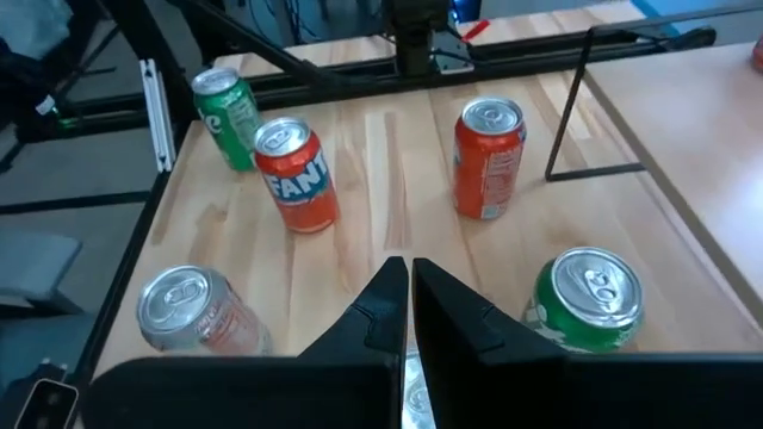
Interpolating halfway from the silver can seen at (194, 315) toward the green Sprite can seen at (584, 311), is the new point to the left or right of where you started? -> right
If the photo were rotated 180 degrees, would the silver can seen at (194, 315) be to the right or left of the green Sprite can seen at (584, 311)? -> right
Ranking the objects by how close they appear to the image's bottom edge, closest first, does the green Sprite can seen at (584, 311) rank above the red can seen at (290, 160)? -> yes
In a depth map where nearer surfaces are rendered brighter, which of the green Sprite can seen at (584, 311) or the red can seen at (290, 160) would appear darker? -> the red can
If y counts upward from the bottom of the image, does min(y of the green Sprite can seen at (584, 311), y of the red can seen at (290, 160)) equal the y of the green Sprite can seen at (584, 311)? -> yes
